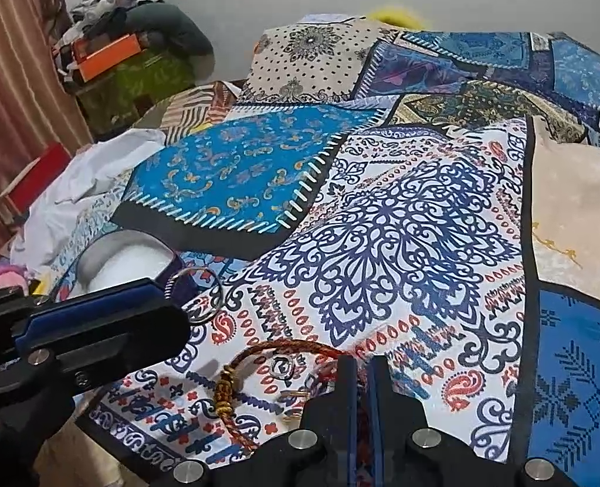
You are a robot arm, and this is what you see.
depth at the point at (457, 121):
35.9 centimetres.
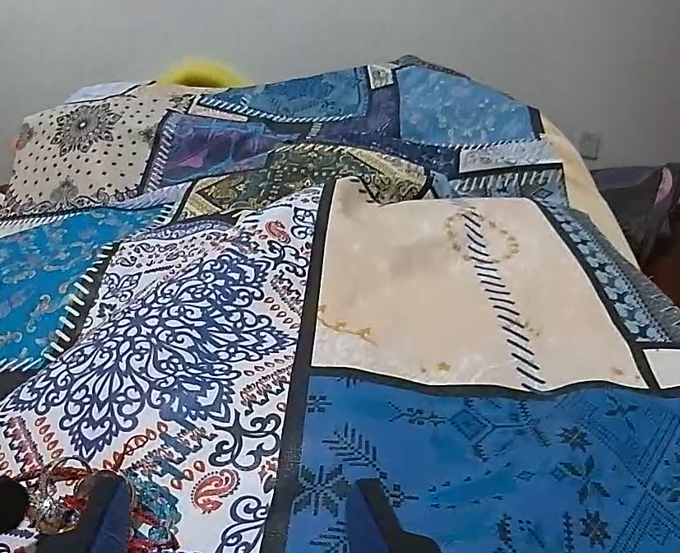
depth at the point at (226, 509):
14.8 centimetres.
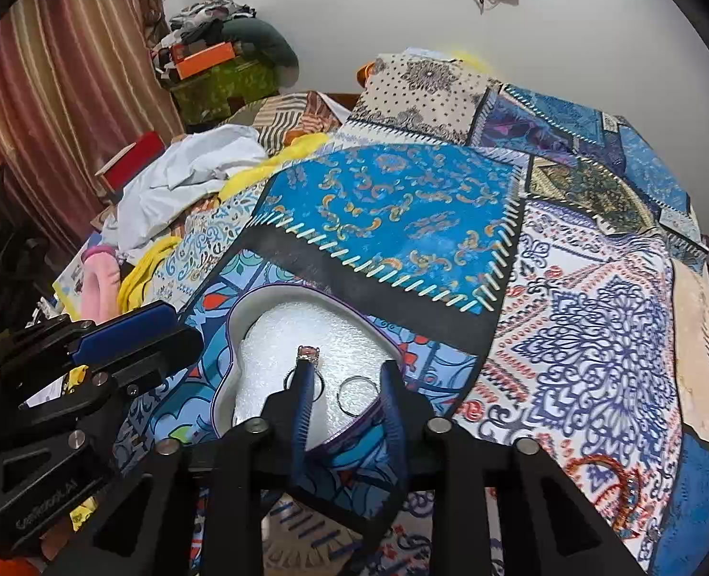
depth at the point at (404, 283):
20.3 centimetres.
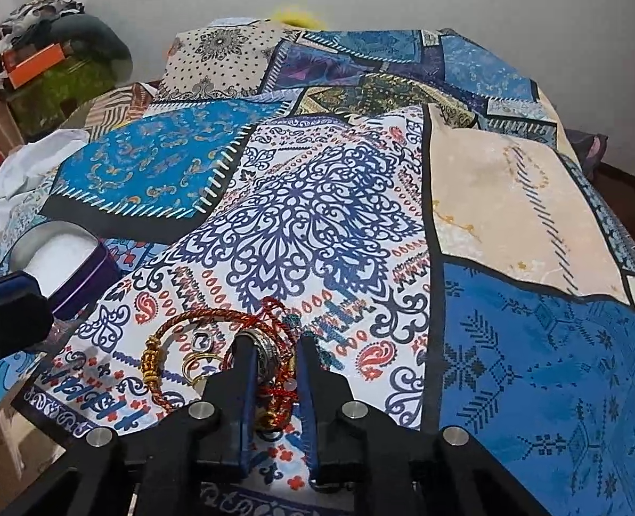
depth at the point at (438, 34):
60.1 centimetres.
